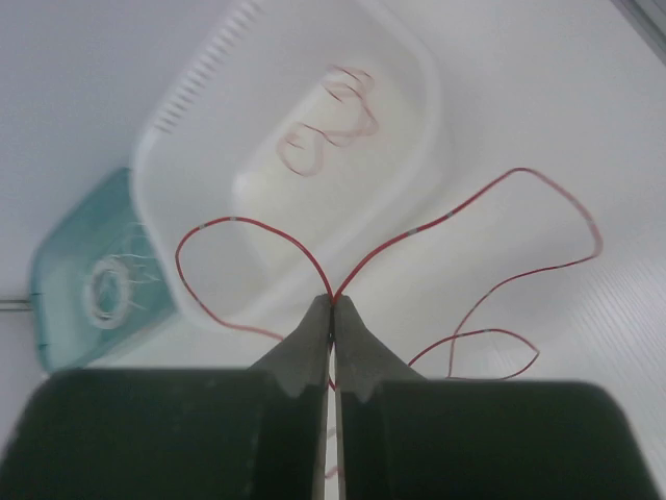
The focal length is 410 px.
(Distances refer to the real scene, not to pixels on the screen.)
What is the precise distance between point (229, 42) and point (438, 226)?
30.9cm

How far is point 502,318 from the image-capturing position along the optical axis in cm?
39.2

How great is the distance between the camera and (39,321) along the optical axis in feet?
2.32

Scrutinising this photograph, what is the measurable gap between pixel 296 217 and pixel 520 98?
282mm

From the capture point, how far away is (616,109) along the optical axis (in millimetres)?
359

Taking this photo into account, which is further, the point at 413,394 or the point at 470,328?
the point at 470,328

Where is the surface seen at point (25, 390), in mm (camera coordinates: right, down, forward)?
(-648, 282, 843)

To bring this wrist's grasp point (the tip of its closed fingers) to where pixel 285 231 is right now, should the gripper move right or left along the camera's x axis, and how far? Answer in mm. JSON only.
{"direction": "left", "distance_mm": 61}

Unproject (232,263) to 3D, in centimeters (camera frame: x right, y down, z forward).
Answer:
(-13.3, 1.0, 52.9)

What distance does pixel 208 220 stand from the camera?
54.9 centimetres

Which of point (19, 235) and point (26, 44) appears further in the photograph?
point (19, 235)

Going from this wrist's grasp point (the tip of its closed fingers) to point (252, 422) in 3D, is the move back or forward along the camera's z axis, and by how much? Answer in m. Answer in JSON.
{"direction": "back", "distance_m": 0.112}

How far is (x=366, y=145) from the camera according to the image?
475 millimetres

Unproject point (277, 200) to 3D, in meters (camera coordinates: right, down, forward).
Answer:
(-0.075, -0.072, 0.533)

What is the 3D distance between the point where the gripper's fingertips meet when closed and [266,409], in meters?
0.11

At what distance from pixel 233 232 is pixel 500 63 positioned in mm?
380

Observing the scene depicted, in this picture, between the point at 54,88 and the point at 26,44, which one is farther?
the point at 54,88

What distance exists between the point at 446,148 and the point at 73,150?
20.66 inches

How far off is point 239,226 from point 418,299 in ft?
0.88

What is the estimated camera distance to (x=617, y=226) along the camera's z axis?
0.35m

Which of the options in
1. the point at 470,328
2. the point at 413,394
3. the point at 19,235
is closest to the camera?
the point at 413,394

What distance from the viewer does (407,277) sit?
1.450ft

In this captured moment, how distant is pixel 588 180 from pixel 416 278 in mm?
184

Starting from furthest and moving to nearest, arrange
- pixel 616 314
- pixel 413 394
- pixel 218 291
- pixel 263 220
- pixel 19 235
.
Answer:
pixel 19 235 → pixel 263 220 → pixel 218 291 → pixel 616 314 → pixel 413 394

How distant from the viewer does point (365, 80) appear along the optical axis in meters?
0.47

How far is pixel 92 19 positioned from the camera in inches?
17.11

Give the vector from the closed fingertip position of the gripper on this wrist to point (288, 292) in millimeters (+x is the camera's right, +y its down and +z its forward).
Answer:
(-51, 25, 319)
